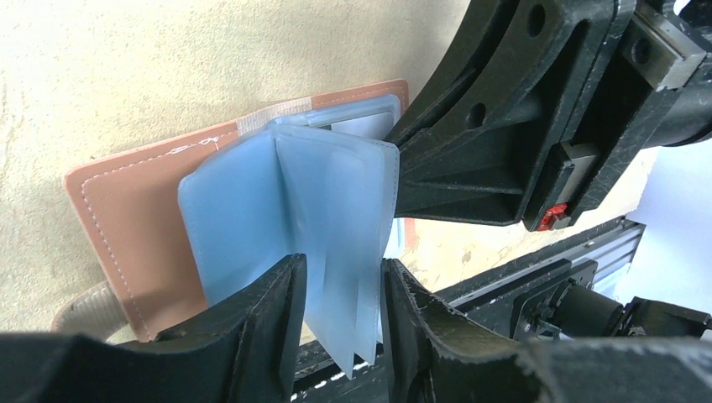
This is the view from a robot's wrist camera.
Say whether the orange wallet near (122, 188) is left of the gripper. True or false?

true

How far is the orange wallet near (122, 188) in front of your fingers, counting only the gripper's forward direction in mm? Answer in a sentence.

The orange wallet near (122, 188) is 10 millimetres ahead.

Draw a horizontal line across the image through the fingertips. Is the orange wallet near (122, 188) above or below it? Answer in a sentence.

In the image, the orange wallet near (122, 188) is above the fingertips.

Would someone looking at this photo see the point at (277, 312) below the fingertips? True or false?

True.

